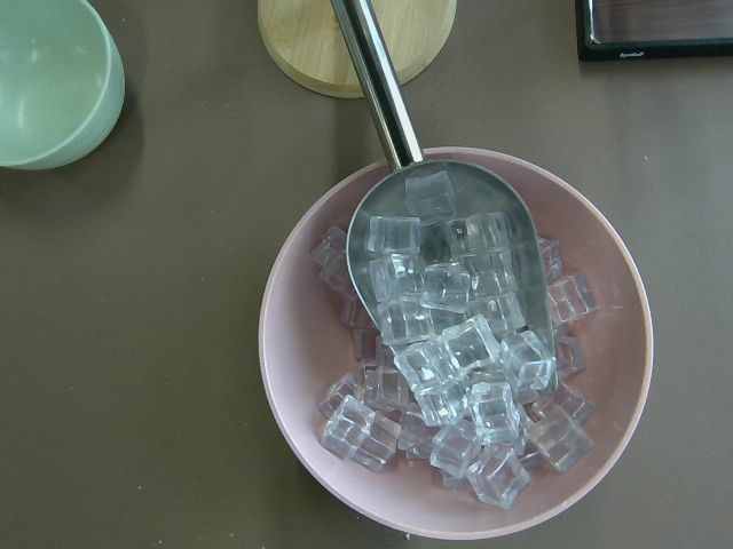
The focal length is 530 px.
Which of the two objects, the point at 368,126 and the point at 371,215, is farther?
the point at 368,126

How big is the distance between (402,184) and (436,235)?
0.119 ft

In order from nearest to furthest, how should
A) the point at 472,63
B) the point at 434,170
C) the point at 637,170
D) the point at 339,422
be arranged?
the point at 434,170, the point at 339,422, the point at 637,170, the point at 472,63

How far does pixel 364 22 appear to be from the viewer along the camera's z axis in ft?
0.837

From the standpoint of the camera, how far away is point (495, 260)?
28.0 cm

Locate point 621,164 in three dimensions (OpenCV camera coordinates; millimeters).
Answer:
(176, -76, 368)

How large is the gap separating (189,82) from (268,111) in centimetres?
6.9

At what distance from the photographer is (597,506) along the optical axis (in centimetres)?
33.9

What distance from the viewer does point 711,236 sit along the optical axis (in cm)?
35.5

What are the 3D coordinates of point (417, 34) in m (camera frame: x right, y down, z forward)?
(0.036, -0.173, 0.385)

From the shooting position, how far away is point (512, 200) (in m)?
0.260

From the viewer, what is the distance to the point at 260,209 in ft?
1.278

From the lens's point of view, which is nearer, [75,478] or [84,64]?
[75,478]

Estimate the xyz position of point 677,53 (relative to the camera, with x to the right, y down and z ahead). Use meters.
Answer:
(0.216, -0.154, 0.369)

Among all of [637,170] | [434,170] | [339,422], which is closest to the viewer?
[434,170]

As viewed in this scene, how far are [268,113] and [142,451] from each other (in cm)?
26.2

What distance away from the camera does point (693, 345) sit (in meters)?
0.347

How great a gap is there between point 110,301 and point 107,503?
0.143 metres

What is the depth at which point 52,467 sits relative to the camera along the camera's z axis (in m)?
0.378

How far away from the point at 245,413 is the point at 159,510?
0.089 meters

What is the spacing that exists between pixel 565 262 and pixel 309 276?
0.152m

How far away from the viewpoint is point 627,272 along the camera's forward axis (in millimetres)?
268

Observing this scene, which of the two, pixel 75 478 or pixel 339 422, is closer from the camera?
pixel 339 422
